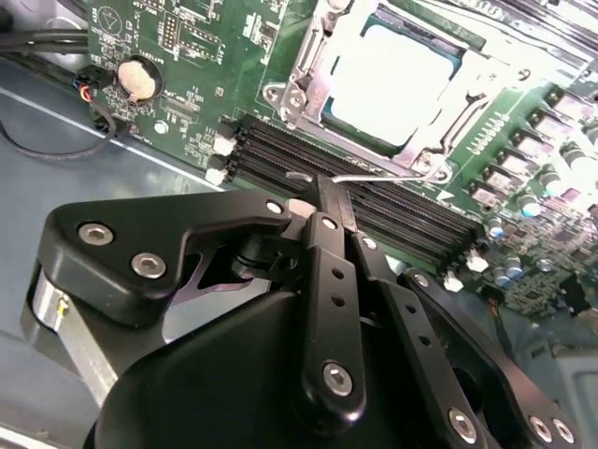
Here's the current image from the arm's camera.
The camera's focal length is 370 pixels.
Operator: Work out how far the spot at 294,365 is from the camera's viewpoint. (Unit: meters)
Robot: About 0.07m.
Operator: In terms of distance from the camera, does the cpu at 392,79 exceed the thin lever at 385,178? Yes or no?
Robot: No.
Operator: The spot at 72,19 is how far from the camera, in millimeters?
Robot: About 197mm.
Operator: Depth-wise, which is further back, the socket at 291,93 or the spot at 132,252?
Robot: The socket at 291,93.
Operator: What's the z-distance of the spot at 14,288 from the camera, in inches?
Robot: About 6in.
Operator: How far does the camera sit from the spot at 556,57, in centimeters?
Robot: About 15cm.
